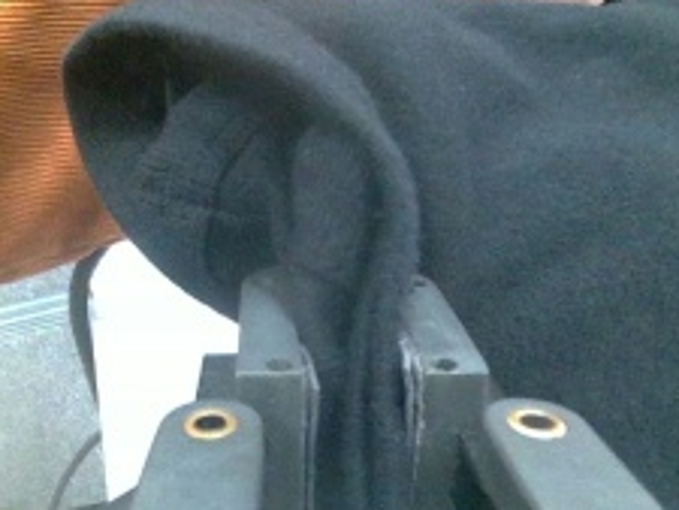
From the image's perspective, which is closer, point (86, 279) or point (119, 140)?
point (119, 140)

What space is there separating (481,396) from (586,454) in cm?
1.5

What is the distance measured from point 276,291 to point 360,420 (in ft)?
0.085

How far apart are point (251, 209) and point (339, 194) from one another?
28mm

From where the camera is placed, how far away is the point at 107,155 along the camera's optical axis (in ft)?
0.452

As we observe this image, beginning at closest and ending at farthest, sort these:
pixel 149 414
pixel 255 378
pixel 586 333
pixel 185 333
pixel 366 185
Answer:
1. pixel 255 378
2. pixel 366 185
3. pixel 586 333
4. pixel 149 414
5. pixel 185 333

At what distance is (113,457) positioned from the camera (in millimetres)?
266

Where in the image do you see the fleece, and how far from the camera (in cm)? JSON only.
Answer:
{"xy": [614, 221], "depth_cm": 13.7}

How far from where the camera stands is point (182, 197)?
0.125m

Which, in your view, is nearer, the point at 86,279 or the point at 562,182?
the point at 562,182

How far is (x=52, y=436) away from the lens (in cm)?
109.3

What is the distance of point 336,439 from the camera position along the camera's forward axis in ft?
0.296

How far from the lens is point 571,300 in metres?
0.131

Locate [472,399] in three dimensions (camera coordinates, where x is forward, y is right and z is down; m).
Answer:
(0.080, 0.016, 0.017)

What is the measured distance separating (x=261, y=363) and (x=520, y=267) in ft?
0.233

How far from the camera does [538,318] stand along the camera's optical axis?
12.9cm

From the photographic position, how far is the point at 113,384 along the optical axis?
0.297 metres

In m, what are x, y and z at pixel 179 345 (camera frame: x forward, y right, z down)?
(0.322, -0.080, 0.045)
